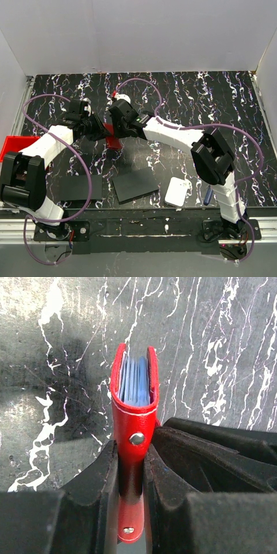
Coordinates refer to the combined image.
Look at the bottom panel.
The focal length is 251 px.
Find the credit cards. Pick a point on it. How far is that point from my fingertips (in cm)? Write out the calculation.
Where the fingertips would meet: pixel (130, 447), depth ≈ 14.9 cm
Credit cards: pixel (134, 384), depth ≈ 11.1 cm
Forward = object depth - fingertip depth = 11.1 - 14.9 = -3.8 cm
Right of the fingertips ≈ 0.2 cm
Down from the fingertips ≈ -3.3 cm
Total distance = √(forward² + right² + down²) = √((-3.8)² + 0.2² + (-3.3)²) = 5.0 cm
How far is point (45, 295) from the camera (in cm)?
16.6
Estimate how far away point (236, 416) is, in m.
0.356
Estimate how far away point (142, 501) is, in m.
0.140
